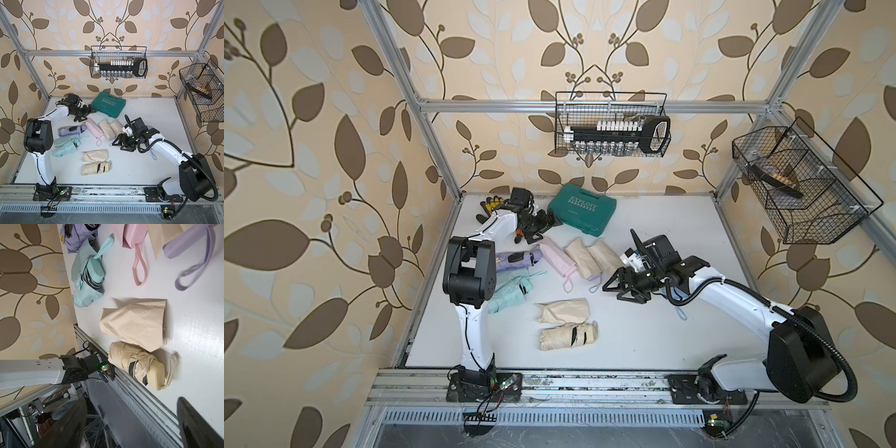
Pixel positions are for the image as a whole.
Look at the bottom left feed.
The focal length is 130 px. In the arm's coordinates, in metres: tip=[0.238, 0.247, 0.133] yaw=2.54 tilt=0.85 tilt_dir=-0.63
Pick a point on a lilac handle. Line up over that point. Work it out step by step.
Lilac handle: at (188, 245)
Where the gripper would land: (201, 345)
Gap right in the picture ≈ -0.031 m
Gap up in the picture ≈ 0.109 m
Picture right, in the arm's axes = (cos(yaw), sin(yaw)) = (cos(2.54), sin(2.54)) = (-0.824, 0.566)
Picture up, in the arm's axes = (-sin(yaw), cos(yaw)) = (-0.566, -0.824)
Move = gap right × picture right + gap up × picture up = -0.031 × (-0.824, 0.566) + 0.109 × (-0.566, -0.824) = (-0.036, -0.107) m
Goal = tip + move = (0.238, 0.247) + (-0.036, -0.107) = (0.202, 0.140) m
Distance to move = √((-0.036)² + (-0.107)²) = 0.113 m
Lined up already (within 0.02 m)? 0.113 ≥ 0.02, so no
